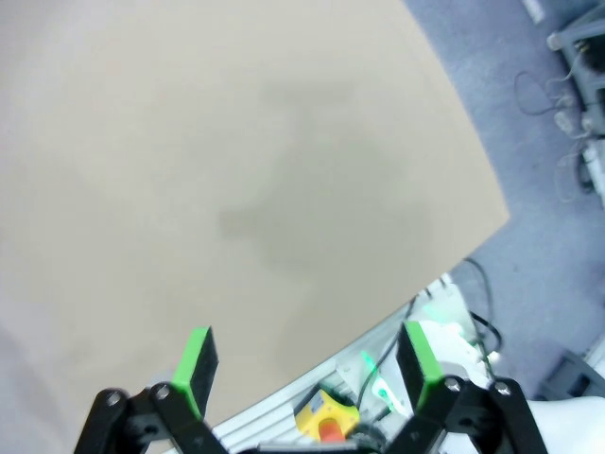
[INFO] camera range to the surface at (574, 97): 136.8cm
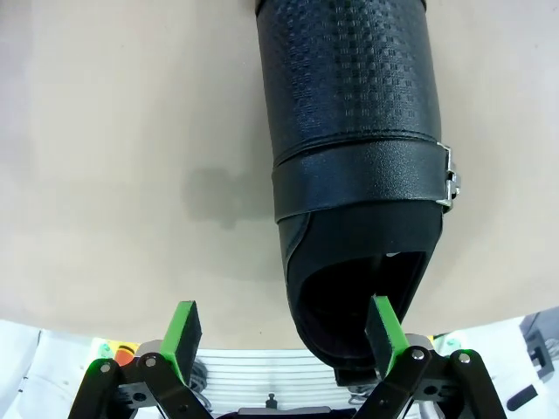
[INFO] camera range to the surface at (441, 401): 8.5cm
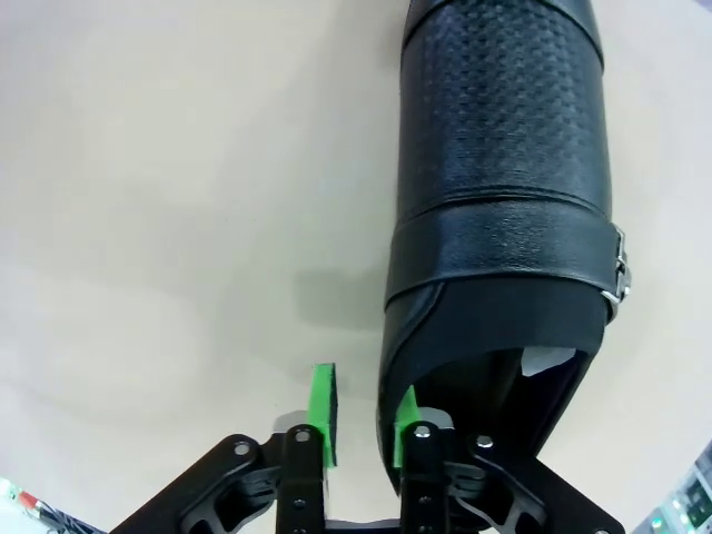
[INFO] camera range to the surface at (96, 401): 24.8cm
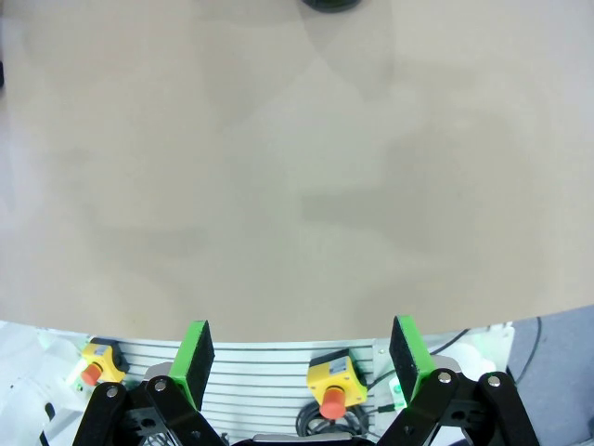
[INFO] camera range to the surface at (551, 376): 134.8cm
